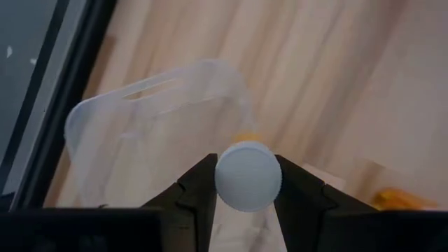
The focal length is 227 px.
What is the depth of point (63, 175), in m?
0.261
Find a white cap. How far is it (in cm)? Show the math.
Pixel: (248, 177)
Edge pixels: (248, 141), (248, 212)
Apparent size = 212 - 141 = 71 px
Physical size ≈ 2.7 cm
Distance = focal length · physical size / apparent size = 227 · 2.7 / 71 = 8.6 cm
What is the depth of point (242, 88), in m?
0.227
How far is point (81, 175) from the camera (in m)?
0.257
